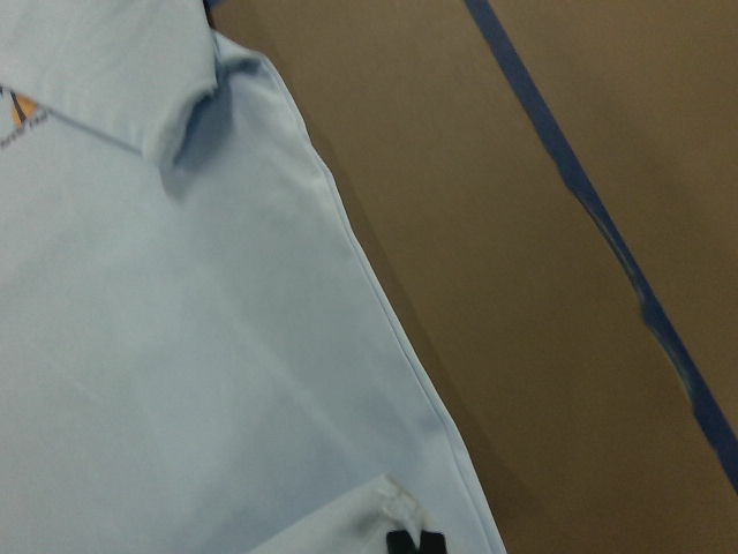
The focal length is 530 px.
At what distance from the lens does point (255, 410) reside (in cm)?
26.5

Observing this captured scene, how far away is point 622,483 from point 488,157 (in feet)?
0.505

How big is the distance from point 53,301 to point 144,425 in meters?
0.093

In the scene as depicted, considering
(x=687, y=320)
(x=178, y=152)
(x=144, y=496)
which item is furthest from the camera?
(x=178, y=152)

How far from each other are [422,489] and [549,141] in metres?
0.170

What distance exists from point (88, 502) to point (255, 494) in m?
0.097

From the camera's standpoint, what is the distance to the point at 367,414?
0.251 m

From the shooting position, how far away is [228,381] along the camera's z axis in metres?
0.271

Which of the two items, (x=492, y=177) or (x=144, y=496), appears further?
(x=144, y=496)

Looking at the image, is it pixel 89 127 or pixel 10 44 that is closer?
pixel 89 127

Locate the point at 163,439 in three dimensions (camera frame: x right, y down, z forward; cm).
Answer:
(-10.7, 8.5, 27.6)

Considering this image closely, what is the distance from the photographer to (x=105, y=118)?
31.4 centimetres

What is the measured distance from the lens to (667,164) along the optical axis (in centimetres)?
23.3

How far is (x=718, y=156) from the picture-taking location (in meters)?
0.228

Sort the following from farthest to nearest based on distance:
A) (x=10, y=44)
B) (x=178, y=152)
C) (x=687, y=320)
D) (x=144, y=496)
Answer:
(x=10, y=44) → (x=178, y=152) → (x=144, y=496) → (x=687, y=320)

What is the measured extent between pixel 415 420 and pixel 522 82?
0.549ft

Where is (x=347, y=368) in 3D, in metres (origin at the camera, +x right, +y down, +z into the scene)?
(-0.011, 0.045, 0.257)

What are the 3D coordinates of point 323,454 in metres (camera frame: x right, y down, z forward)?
(-0.022, 0.085, 0.254)

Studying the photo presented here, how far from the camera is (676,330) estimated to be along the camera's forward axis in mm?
223

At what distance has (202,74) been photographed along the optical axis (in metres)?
0.297

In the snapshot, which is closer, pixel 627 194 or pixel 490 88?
pixel 627 194

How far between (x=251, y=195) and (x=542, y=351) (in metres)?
0.166

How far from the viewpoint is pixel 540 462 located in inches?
9.07
